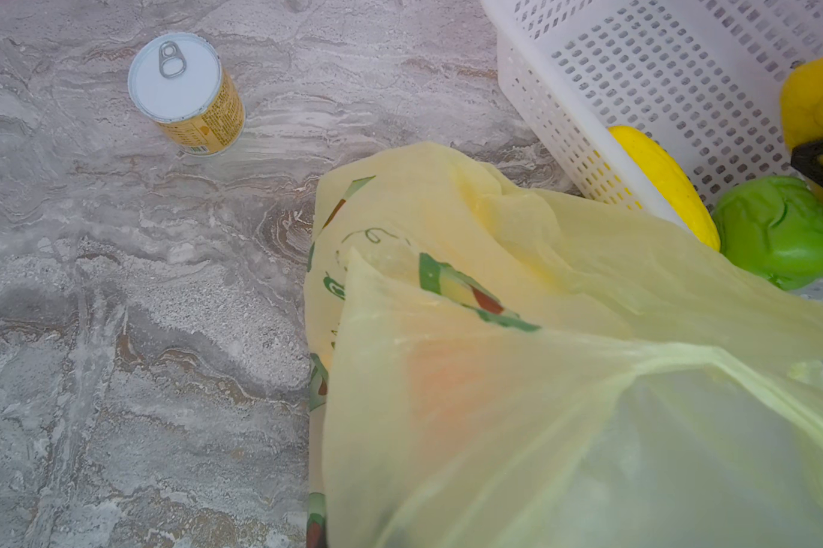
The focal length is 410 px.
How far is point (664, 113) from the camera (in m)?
0.364
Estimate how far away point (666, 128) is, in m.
0.361
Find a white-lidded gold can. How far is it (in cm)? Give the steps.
Position in the image: (183, 90)
Opposite edges: (158, 124), (220, 63)
Apparent size = √((220 - 158)² + (124 - 63)²) = 87 px
Real size ≈ 6.7 cm
Depth = focal length · real size / apparent size = 410 · 6.7 / 87 = 31.6 cm
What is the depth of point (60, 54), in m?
0.402
